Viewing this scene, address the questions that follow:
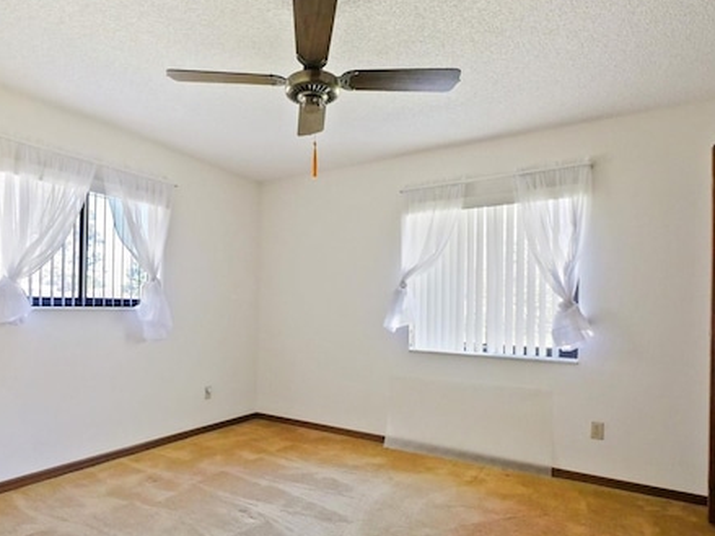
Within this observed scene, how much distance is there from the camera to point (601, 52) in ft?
9.07

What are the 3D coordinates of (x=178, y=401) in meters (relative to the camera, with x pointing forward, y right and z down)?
(4.05, -1.61, 1.20)

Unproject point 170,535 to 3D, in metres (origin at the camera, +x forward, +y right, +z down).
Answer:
(2.29, -0.98, 1.40)

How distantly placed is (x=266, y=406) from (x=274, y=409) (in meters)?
0.11

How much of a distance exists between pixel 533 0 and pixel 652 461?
2.90m

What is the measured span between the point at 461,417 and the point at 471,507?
1.08m

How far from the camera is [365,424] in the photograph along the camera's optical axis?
14.3 feet

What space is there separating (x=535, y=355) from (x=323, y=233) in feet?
7.25

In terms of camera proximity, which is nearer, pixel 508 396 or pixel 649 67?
pixel 649 67

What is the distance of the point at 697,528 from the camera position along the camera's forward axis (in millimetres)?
2770

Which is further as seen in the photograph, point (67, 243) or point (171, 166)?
point (171, 166)

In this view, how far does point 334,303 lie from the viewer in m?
4.65

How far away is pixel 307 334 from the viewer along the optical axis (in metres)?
4.77

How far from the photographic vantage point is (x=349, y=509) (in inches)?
109

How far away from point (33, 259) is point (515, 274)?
11.3ft

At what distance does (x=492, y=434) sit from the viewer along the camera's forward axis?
12.5ft

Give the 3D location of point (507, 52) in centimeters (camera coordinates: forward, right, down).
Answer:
(272, 76, -110)

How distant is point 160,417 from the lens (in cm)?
386

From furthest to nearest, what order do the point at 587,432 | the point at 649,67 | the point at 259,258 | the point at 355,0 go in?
the point at 259,258 > the point at 587,432 > the point at 649,67 > the point at 355,0

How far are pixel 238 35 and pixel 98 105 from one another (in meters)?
1.42

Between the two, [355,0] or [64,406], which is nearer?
[355,0]

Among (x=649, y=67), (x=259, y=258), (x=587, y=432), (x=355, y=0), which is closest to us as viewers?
(x=355, y=0)

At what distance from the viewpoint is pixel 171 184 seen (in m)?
4.03
